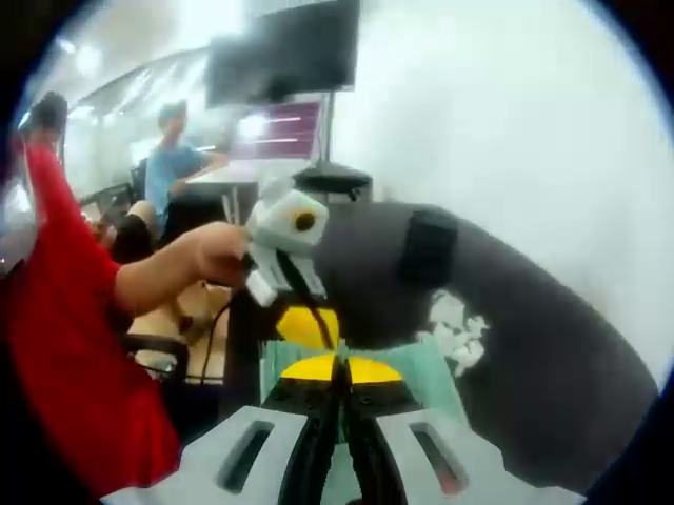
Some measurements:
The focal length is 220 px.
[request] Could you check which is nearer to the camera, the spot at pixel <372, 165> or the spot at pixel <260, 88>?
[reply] The spot at pixel <260, 88>
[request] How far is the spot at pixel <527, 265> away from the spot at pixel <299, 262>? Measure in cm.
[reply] 54.9 cm
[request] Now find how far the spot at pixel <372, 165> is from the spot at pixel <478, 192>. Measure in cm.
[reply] 94.8 cm
